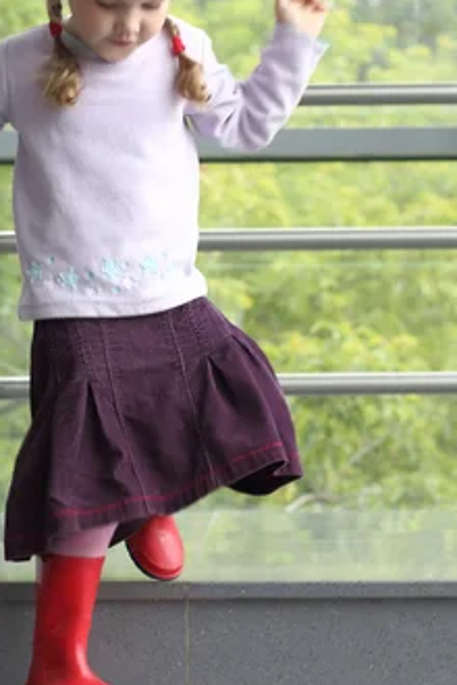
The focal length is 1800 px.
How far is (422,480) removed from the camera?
11.8 ft

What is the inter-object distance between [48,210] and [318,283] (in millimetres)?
1633

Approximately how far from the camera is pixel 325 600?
77.4 inches

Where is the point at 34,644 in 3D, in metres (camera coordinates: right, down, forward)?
(-0.21, 0.32, 1.92)

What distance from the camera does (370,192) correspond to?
11.6 ft

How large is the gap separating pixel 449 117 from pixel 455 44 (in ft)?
0.52

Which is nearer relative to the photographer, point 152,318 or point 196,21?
point 152,318

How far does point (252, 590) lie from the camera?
1.97 m

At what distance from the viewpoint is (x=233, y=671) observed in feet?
6.49

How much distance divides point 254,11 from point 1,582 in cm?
184

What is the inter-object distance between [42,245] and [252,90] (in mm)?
297

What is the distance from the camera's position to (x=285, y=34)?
1.97m

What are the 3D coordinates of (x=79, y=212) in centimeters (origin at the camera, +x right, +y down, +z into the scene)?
(-16, -14, 194)

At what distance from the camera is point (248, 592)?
1970 mm

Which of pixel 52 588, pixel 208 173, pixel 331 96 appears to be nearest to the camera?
pixel 52 588

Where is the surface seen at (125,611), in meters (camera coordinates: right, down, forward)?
(-0.11, 0.29, 1.98)

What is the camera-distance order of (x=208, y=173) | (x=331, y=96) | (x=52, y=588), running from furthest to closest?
(x=208, y=173) > (x=331, y=96) > (x=52, y=588)

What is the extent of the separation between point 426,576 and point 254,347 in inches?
12.6

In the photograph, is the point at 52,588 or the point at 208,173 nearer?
the point at 52,588

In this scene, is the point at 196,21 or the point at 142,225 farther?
the point at 196,21

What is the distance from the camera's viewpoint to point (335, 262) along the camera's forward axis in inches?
139

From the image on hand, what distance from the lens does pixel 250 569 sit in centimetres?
213

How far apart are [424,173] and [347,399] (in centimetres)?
47
